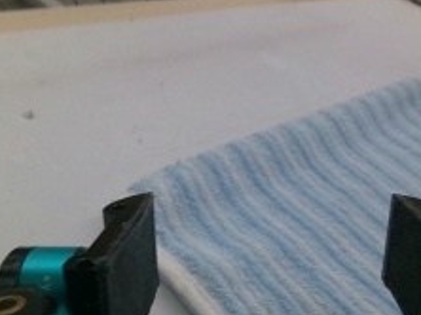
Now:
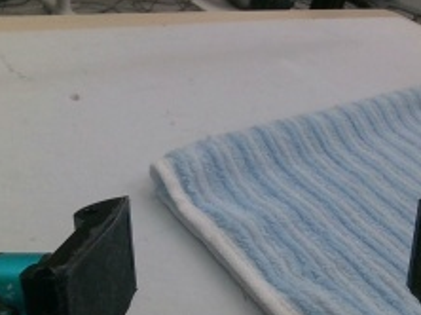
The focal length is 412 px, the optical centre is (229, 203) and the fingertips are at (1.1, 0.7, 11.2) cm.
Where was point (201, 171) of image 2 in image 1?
[171, 205]
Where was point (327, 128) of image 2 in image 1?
[311, 138]
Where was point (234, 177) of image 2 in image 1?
[208, 207]
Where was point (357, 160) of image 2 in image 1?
[345, 173]
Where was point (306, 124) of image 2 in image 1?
[288, 135]
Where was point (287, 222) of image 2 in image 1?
[269, 261]
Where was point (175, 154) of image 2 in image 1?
[140, 187]
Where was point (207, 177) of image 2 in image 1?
[178, 211]
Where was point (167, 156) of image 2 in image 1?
[131, 189]
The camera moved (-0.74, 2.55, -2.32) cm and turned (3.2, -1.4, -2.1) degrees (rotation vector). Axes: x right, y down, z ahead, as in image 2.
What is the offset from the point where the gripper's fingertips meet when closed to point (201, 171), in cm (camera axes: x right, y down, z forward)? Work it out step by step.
Same point in image 1: (171, 205)
Lens distortion: small
Without the rotation = (171, 205) rotated by (-3.2, 1.4, 2.1) degrees = (181, 226)
Parallax in y = 226 − 171 = 55 px
Pixels from centre = 226 − 203 = 23 px
Depth = (focal length × move down − pixels from centre × move ahead) ÷ parallax = (412 × 2.55 − 23 × (-2.32)) ÷ 55 = (1050.6 − (-53.36)) ÷ 55 = 1103.96 ÷ 55 = 20.1 cm
Right of the camera = (x − centre x) × depth ÷ focal length = (201 − 229) × 20.1 ÷ 412 = -1.4 cm
Down from the camera = (y − centre y) × depth ÷ focal length = (171 − 203) × 20.1 ÷ 412 = -1.6 cm
From the fingertips = (right, down, depth) − fingertips = (-1.4, -1.6, 20.1) − (1.1, 0.7, 11.2) = (-2.5, -2.3, 8.9) cm
Would the fingertips close on that exact spot? no
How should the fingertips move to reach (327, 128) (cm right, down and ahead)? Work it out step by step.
Same point in image 1: (311, 138)
Lens distortion: small
Without the rotation = (311, 138) rotated by (-3.2, 1.4, 2.1) degrees = (323, 164)
Parallax in y = 164 − 128 = 36 px
Pixels from centre = 164 − 203 = -39 px
Depth = (focal length × move down − pixels from centre × move ahead) ÷ parallax = (412 × 2.55 − (-39) × (-2.32)) ÷ 36 = (1050.6 − 90.48) ÷ 36 = 960.12 ÷ 36 = 26.7 cm
Right of the camera = (x − centre x) × depth ÷ focal length = (327 − 229) × 26.7 ÷ 412 = 6.4 cm
Down from the camera = (y − centre y) × depth ÷ focal length = (128 − 203) × 26.7 ÷ 412 = -4.9 cm
From the fingertips = (right, down, depth) − fingertips = (6.4, -4.9, 26.7) − (1.1, 0.7, 11.2) = (5.3, -5.6, 15.5) cm
Would the fingertips close on that exact spot? no
